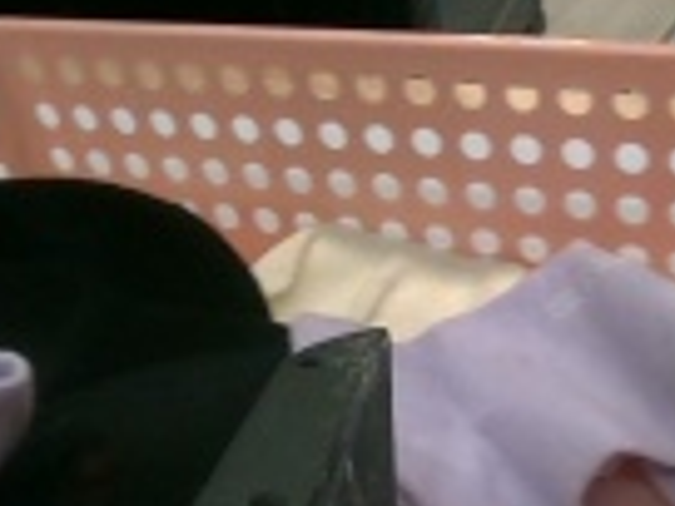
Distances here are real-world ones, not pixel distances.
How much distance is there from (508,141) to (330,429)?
22.6 centimetres

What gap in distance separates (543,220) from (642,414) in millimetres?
83

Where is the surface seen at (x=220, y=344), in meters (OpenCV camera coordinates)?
(-0.027, 0.023, 0.271)

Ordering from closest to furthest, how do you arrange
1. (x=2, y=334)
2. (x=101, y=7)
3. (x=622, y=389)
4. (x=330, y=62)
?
1. (x=622, y=389)
2. (x=2, y=334)
3. (x=330, y=62)
4. (x=101, y=7)

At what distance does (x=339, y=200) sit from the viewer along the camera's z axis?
337 mm

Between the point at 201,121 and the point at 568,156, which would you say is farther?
the point at 201,121

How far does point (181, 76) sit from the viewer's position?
343 millimetres

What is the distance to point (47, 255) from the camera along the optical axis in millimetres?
270

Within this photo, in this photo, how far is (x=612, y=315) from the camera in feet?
0.85

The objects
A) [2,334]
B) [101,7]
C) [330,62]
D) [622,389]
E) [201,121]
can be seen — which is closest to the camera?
[622,389]

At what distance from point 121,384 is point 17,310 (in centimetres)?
3.8

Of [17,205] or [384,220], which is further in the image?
[384,220]

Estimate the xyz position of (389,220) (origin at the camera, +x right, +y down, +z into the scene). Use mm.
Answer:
(17, -9, 332)

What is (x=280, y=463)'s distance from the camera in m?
0.08

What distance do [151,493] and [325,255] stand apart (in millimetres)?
121

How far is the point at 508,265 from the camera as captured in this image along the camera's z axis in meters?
0.32

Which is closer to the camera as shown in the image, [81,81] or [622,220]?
[622,220]

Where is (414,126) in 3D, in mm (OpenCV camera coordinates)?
(23, -36, 312)

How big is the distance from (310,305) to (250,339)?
0.06m

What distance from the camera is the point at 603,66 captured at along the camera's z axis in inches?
10.90

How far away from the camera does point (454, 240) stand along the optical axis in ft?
1.07

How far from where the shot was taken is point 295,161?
1.111 feet

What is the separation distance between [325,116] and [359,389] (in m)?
0.24
